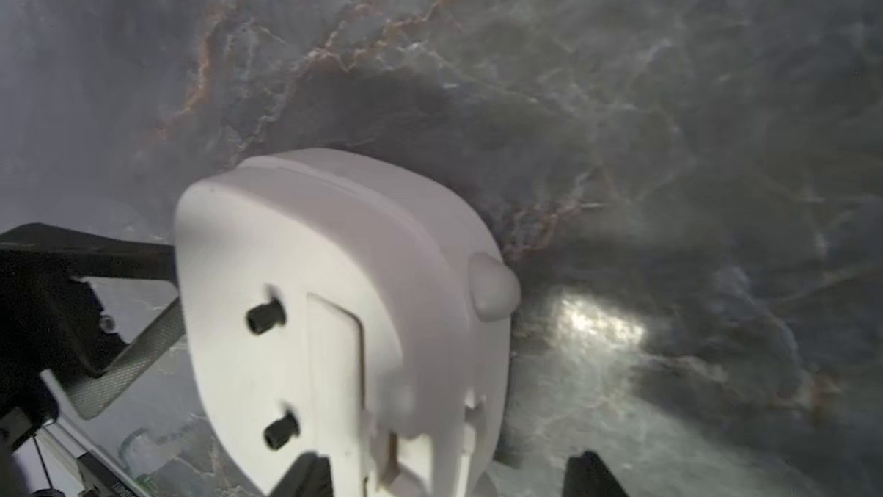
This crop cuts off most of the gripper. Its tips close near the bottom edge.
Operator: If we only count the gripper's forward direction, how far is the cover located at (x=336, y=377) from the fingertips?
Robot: roughly 16 mm
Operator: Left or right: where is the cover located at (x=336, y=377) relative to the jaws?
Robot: left
